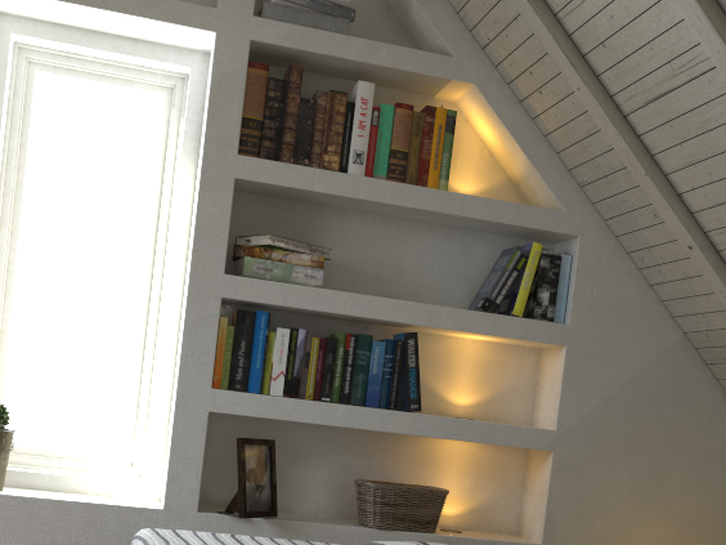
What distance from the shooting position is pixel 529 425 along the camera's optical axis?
11.7 feet

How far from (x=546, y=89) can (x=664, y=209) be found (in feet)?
1.64

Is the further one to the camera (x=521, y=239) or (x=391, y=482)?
(x=521, y=239)

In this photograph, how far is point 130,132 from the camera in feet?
11.7

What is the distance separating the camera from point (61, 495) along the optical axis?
3.19m

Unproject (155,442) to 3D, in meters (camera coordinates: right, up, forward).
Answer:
(-0.61, -0.50, 3.34)

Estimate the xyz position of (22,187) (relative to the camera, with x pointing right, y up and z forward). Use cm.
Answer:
(-99, 24, 344)

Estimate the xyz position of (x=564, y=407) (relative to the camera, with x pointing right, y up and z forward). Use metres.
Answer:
(0.61, -0.41, 3.39)

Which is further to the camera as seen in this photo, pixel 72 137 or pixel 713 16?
pixel 72 137

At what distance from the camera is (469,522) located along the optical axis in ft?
11.5

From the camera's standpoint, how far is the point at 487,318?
3370 mm

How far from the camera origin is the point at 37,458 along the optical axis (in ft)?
11.0

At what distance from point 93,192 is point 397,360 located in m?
1.05

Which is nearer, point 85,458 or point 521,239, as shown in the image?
point 85,458

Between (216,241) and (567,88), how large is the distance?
1042 mm

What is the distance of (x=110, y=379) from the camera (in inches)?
137

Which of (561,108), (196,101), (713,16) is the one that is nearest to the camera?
(713,16)

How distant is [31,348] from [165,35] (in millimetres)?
990

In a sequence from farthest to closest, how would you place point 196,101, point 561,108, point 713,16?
point 196,101, point 561,108, point 713,16

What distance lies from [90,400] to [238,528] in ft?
2.15

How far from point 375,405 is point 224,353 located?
1.51 ft

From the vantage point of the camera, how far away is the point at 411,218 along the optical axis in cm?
352

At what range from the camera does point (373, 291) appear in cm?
352
